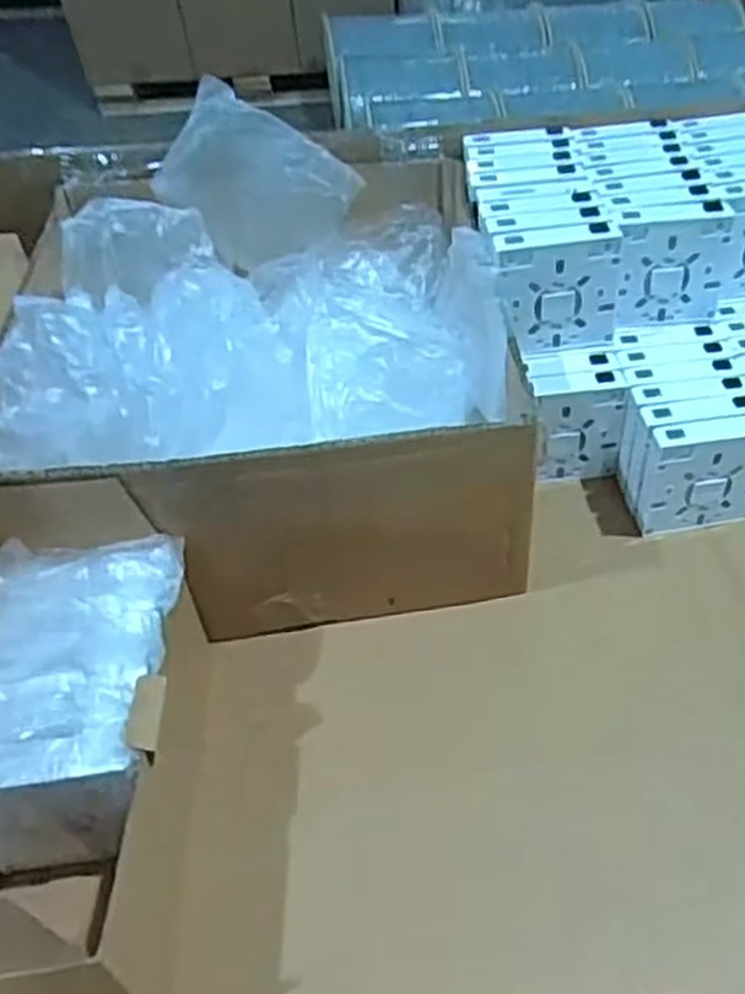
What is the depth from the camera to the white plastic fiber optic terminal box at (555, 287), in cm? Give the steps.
Opposite edges: (497, 285), (620, 285)
True size across the line of sight ≈ 8.6 cm
Apparent size = 620 − 497 = 123 px
Focal length ≈ 880 px
Depth = focal length × true size ÷ apparent size = 880 × 8.6 ÷ 123 = 61.5 cm
